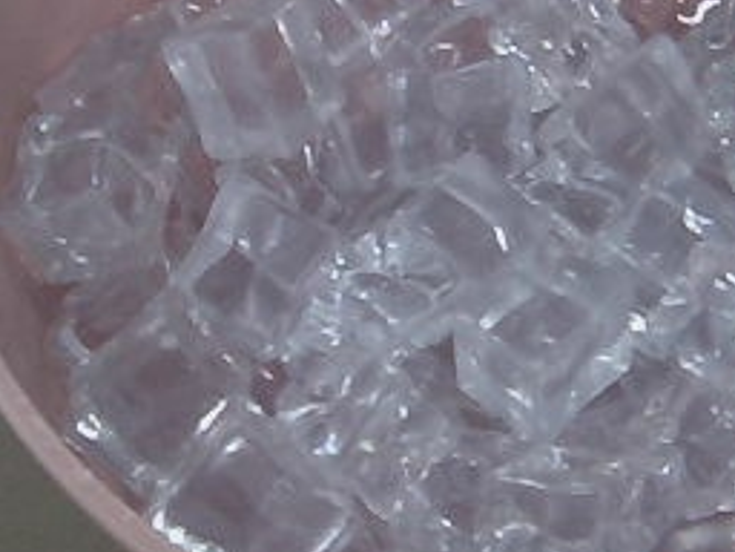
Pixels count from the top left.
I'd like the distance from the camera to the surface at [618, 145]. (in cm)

26.2 centimeters.

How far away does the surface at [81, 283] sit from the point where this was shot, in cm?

22.6 centimeters.

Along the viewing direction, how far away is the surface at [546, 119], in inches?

10.5 inches.

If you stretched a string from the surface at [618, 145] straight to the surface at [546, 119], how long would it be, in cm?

1.5 centimeters.

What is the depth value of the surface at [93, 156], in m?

0.237 meters.

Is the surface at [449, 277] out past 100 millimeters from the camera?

Yes.

